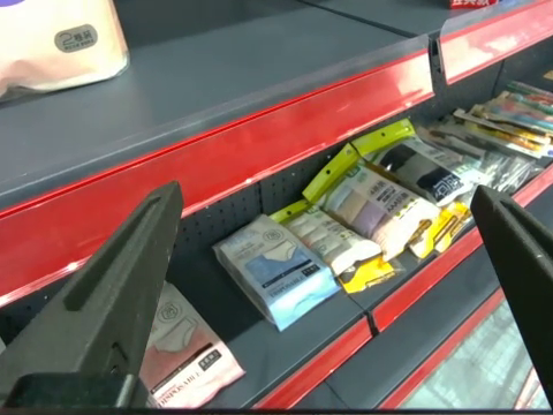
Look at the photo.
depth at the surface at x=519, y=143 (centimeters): 85.9
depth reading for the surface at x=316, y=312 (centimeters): 58.6
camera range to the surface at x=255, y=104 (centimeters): 23.6
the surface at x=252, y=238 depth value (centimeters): 67.0
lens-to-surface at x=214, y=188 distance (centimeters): 23.2
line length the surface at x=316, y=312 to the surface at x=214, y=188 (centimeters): 40.8
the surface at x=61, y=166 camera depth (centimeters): 19.6
